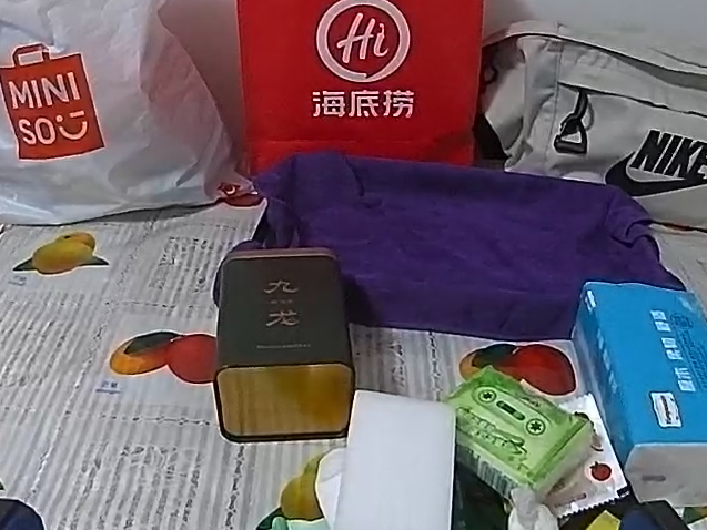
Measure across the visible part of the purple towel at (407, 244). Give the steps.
Real size ≈ 34.7 cm
Endpoints: (258, 228), (671, 274)
Size in the image = √((671 - 258)² + (274 - 228)²) = 416 px
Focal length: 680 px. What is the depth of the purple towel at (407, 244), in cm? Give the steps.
Distance from the camera = focal length × real size / size in the image = 680 × 34.7 / 416 = 56.7 cm
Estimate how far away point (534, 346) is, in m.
0.489
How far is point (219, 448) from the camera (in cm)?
40.8
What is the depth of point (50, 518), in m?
0.354
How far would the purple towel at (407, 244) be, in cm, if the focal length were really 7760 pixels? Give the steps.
Distance from the camera = focal length × real size / size in the image = 7760 × 34.7 / 416 = 647.3 cm
